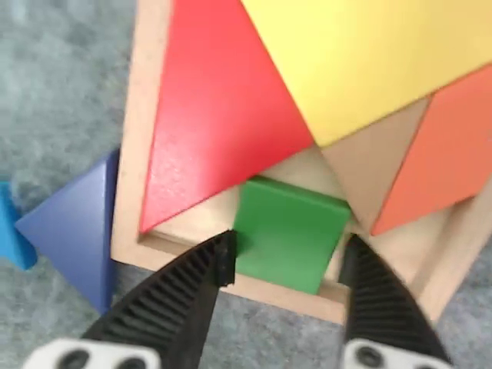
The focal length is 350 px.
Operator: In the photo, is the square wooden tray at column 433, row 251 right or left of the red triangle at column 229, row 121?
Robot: right
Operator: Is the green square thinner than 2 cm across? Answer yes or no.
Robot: No
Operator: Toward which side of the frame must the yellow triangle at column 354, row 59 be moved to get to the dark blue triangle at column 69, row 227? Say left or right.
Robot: left
